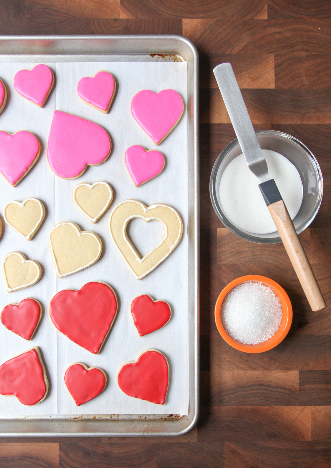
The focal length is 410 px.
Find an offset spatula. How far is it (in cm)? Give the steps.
Location: (266, 183)
Edges: (219, 65), (318, 308)
Size in pixels = sqrt((318 - 219)^2 + (308 - 65)^2) = 262 px
Physical size: about 21.9 cm
Distance = focal length * physical size / size in pixels = 410 * 21.9 / 262 = 34.3 cm
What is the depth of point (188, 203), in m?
0.387
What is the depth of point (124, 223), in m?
0.385
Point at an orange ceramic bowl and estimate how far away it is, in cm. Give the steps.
Location: (283, 322)
Edges: (255, 351), (259, 275)
Size in pixels = sqrt((259 - 255)^2 + (351 - 275)^2) = 76 px
Physical size: about 6.8 cm
Distance = focal length * physical size / size in pixels = 410 * 6.8 / 76 = 36.7 cm
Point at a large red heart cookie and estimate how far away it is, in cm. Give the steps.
Location: (85, 314)
Edges: (63, 333), (112, 289)
Size in pixels = sqrt((112 - 63)^2 + (333 - 289)^2) = 66 px
Physical size: about 6.1 cm
Distance = focal length * physical size / size in pixels = 410 * 6.1 / 66 = 37.9 cm
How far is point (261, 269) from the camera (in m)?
0.389
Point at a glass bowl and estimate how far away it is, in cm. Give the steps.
Location: (296, 160)
Edges: (210, 194), (320, 172)
Size in pixels = sqrt((320 - 210)^2 + (194 - 172)^2) = 112 px
Physical size: about 9.9 cm
Distance = focal length * physical size / size in pixels = 410 * 9.9 / 112 = 36.2 cm
